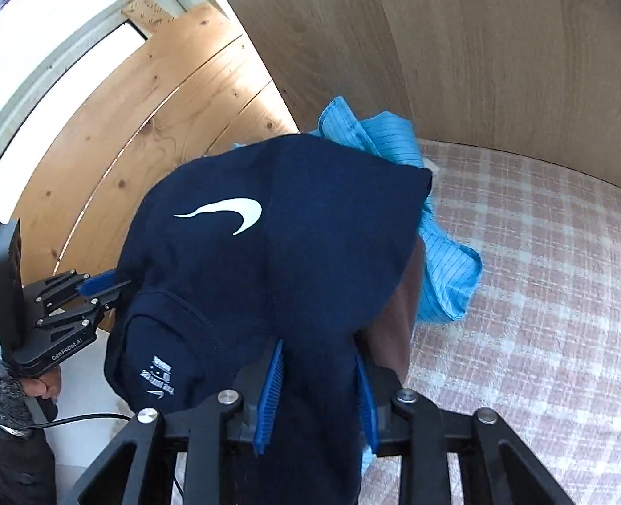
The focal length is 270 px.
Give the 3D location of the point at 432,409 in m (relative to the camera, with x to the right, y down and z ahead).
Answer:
(0.036, 0.046, 0.066)

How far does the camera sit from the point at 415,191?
0.425 feet

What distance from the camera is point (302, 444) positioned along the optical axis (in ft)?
0.346

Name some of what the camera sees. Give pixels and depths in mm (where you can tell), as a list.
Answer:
- checked bed cover (561, 288)
- shirt (280, 253): 145 mm
- light blue garment (445, 266): 167 mm

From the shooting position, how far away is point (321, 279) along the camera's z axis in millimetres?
130

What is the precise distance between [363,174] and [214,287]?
108 millimetres

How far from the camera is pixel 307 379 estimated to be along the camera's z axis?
0.383 feet

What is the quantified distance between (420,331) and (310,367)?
0.522 feet

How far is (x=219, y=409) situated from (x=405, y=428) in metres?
0.057

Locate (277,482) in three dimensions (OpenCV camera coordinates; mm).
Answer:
(-17, 112, 99)

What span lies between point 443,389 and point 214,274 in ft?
0.722

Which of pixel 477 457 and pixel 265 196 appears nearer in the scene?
pixel 477 457

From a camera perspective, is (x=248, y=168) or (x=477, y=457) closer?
(x=477, y=457)

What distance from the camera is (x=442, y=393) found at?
0.685 ft

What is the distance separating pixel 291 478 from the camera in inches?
3.91

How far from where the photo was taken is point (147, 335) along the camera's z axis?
0.166 metres

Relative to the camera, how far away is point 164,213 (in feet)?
0.657

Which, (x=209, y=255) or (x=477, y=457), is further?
(x=209, y=255)
